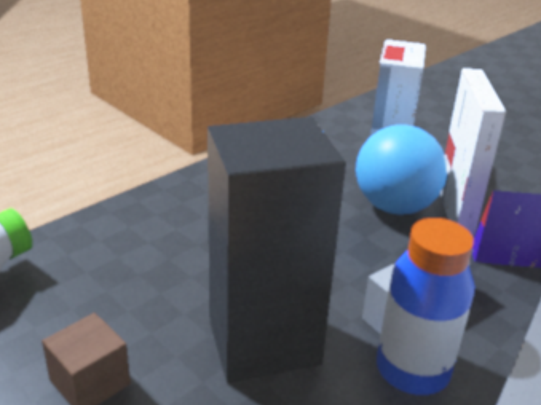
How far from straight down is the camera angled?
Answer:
56°
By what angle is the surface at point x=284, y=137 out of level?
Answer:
0°
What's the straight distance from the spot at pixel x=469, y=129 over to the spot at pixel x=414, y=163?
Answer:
0.04 m
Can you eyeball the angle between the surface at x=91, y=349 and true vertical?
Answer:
90°
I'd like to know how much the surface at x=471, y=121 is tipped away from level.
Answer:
89°
